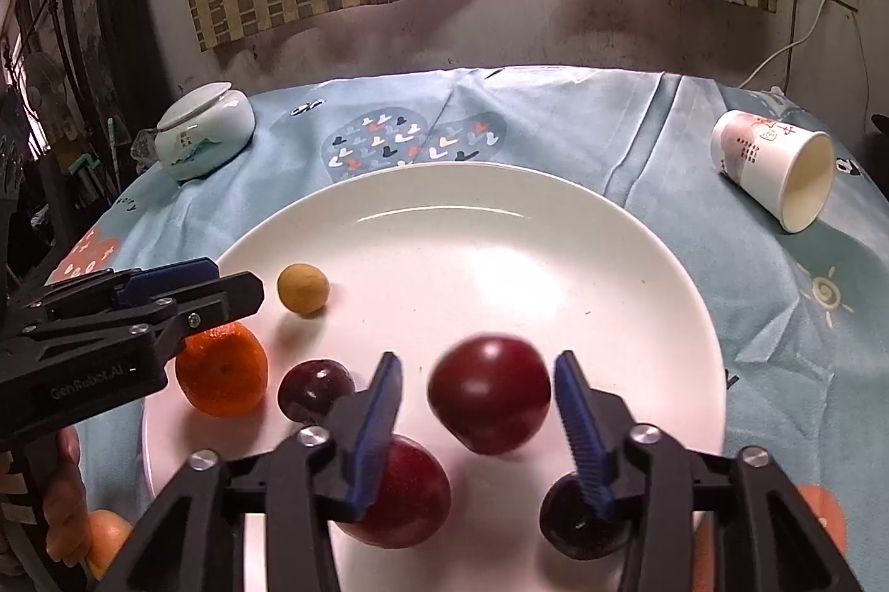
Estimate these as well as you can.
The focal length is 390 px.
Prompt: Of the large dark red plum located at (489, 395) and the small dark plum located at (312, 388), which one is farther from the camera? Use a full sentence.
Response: Of the small dark plum located at (312, 388) and the large dark red plum located at (489, 395), the more distant from the viewpoint is the small dark plum.

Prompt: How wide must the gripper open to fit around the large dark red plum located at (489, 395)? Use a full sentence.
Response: The breadth of the large dark red plum located at (489, 395) is about 3.6 cm.

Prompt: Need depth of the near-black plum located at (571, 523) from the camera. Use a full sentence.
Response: Measured from the camera, the near-black plum located at (571, 523) is 9.4 cm away.

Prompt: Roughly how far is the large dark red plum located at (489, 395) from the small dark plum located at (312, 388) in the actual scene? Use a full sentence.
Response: distance from the large dark red plum located at (489, 395) to the small dark plum located at (312, 388) is roughly 7.5 cm

